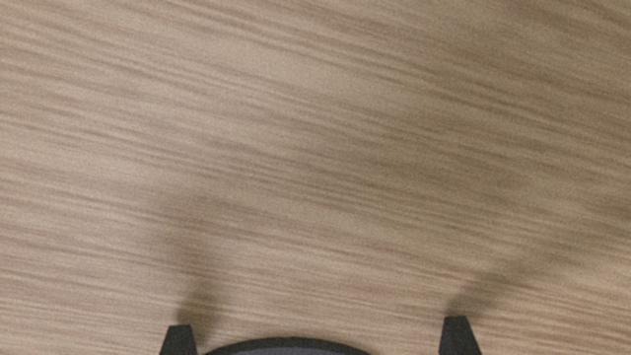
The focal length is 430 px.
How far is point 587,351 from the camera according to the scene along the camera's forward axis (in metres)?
0.146

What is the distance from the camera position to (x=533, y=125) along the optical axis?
3.88 inches

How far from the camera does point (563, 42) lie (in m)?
0.088

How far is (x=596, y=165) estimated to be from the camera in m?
0.105

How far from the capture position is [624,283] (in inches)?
5.04

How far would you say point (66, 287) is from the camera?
0.397ft

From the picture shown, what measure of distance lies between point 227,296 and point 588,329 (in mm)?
117

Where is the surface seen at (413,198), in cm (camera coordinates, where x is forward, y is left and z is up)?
(10.8, -2.5, -0.5)

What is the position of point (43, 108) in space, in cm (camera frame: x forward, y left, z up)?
(9.2, 5.9, 1.5)

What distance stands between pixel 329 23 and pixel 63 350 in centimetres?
13.0

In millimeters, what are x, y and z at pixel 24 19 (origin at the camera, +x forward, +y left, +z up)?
(82, 56, 31)

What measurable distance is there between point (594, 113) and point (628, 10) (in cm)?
2.2

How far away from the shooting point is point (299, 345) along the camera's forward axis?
0.437 ft

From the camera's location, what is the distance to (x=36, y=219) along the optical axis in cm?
10.8

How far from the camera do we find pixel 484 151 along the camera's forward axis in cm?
10.2

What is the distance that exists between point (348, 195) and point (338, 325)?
0.050 m
